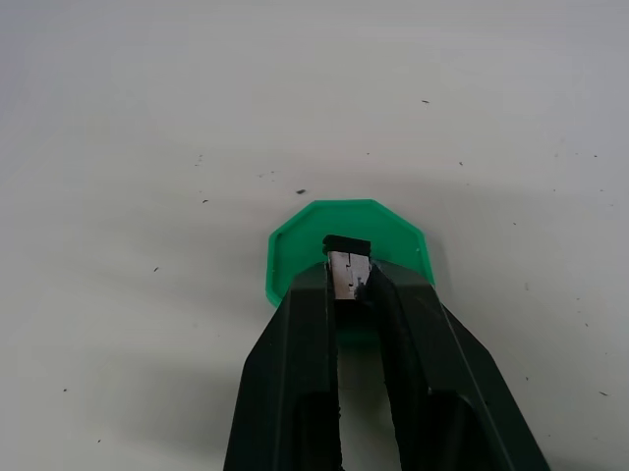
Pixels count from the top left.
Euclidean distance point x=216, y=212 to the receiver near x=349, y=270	0.054 m.
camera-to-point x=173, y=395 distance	0.094 m.
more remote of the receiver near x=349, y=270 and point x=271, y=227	Point x=271, y=227.
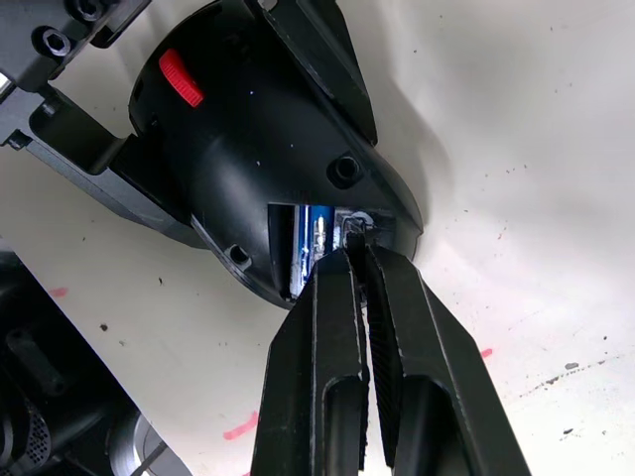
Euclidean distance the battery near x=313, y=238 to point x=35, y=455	0.308 m.
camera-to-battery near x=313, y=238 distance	0.113 m.
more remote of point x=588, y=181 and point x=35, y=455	Point x=35, y=455.
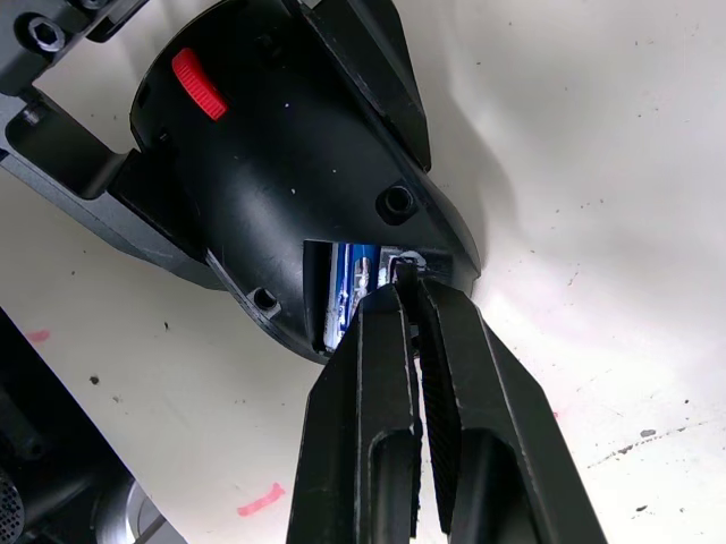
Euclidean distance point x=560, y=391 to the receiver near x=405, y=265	0.068 m.
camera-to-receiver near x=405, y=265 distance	0.105 m.
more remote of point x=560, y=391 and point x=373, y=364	Point x=560, y=391.
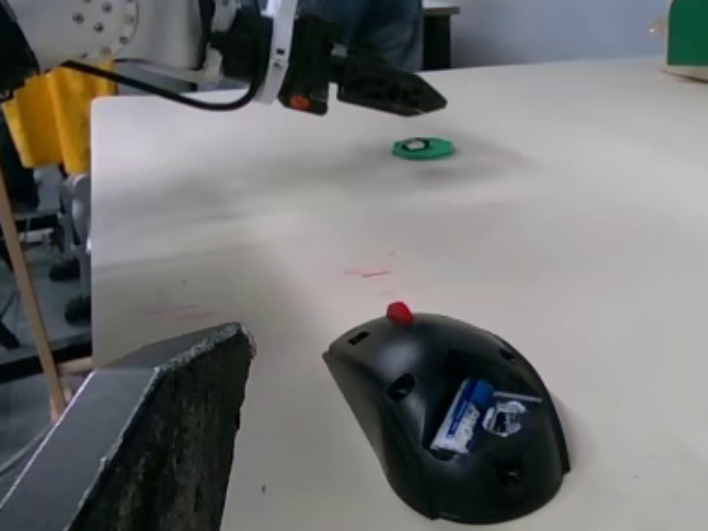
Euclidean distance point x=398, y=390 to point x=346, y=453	0.032 m.
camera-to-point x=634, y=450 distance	0.238 m.
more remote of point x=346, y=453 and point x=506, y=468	Point x=346, y=453.
